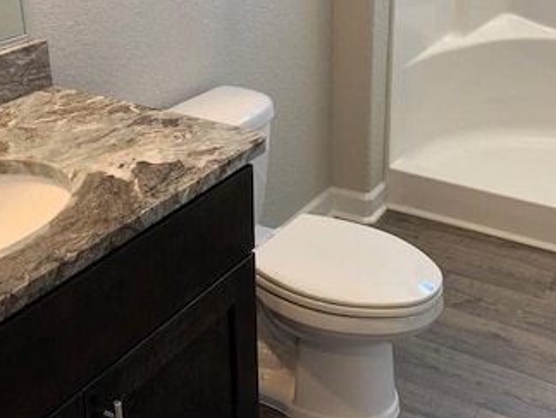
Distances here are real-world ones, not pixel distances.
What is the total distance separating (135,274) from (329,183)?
1.67 meters

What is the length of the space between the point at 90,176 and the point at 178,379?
35 centimetres

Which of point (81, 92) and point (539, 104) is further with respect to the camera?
point (539, 104)

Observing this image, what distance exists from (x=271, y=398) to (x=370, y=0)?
3.88 ft

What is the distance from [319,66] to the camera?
8.19ft

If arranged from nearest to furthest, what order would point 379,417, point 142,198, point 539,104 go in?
point 142,198, point 379,417, point 539,104

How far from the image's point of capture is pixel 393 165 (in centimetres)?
278

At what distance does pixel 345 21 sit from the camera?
97.6 inches

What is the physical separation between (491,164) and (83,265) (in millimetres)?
2204

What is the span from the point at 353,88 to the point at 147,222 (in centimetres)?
155

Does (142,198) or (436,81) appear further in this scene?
(436,81)

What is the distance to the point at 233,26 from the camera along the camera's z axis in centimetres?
206

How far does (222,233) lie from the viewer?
1.31 metres

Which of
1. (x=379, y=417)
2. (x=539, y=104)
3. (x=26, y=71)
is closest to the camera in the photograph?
(x=26, y=71)

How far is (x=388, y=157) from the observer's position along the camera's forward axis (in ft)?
9.07

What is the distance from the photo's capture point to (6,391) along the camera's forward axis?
39.3 inches

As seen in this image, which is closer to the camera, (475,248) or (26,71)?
(26,71)

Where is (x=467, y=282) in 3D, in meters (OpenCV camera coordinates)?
(0.56, 0.22, 2.44)

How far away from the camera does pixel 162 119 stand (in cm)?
140

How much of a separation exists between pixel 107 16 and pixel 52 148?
0.48 meters

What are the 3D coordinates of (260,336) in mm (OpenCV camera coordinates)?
(-39, 301, 2005)

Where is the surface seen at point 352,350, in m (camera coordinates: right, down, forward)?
(0.16, 0.30, 1.82)

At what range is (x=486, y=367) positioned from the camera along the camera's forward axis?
2.10 m
